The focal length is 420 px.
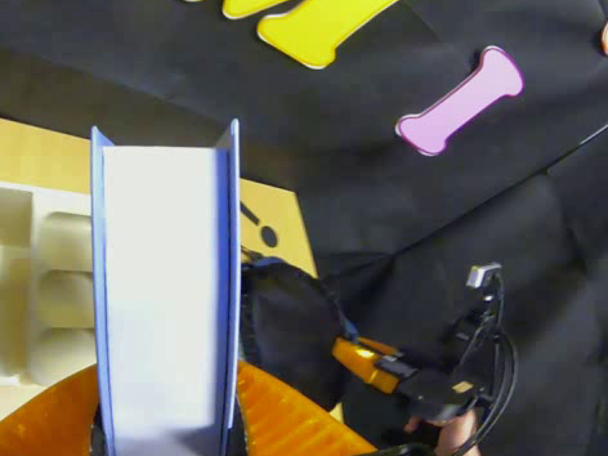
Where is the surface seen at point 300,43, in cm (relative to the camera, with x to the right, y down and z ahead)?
(1.1, -28.4, 51.2)

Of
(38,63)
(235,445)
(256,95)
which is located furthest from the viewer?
(256,95)

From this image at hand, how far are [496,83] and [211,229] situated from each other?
0.705m

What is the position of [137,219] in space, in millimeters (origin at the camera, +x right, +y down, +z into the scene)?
(-43, -2, 99)

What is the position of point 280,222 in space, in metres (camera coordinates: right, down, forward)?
(-0.055, -0.015, 0.948)

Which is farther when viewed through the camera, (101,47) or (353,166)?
(353,166)

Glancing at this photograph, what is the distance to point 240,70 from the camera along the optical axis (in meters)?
0.539

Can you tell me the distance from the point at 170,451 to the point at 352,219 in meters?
0.870

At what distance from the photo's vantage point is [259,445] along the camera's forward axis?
0.091 meters

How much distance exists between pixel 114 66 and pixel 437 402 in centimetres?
59.9

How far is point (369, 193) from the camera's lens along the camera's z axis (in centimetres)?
92.7

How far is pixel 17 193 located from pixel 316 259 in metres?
0.820

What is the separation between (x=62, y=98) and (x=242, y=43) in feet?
0.947

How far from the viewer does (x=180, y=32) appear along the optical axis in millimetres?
444

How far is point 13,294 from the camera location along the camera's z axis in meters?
0.435

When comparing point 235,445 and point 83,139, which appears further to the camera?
point 83,139

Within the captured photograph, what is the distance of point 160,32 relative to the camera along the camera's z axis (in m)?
0.434

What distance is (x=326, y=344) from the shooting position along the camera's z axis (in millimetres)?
519

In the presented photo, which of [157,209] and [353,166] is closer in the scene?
[157,209]

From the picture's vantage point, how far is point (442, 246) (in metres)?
0.971

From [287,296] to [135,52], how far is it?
0.422m

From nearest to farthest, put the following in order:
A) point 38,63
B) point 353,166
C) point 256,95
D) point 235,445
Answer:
1. point 235,445
2. point 38,63
3. point 256,95
4. point 353,166

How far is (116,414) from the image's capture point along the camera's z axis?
0.098 m
